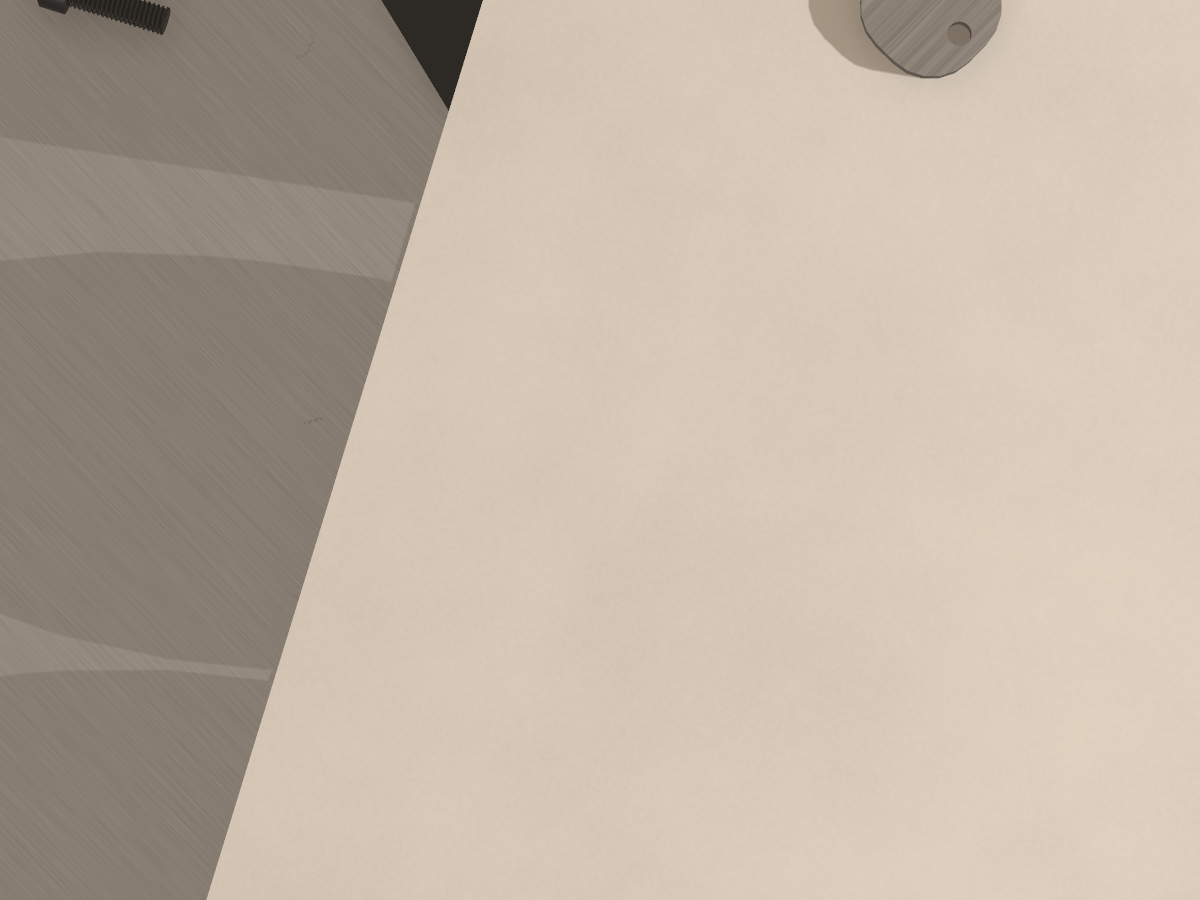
What's the distance from my viewpoint to point (x=952, y=845)? In centimetres, please. No need to be exact. Just the number. Answer: 77
Does point (x=578, y=447) appear deeper in the image than point (x=271, y=174)? Answer: No
Say the depth of point (x=563, y=455). In centimetres, please. No need to be exact. Just the number. Answer: 77
Say the depth of point (x=896, y=113). In centimetres, please. No need to be exact. Just the number. Answer: 78
So how far is point (x=563, y=455) from point (x=271, y=174)? In centimetres, please. No need to be exact. Just the number. Answer: 19
In this picture, how far from the camera is point (x=490, y=585)? In centimetres, please. No need to be exact. Just the number. Answer: 77
Can you measure point (x=578, y=447) to point (x=896, y=113)? In centimetres, please. No need to be exact. Just the number. Answer: 8
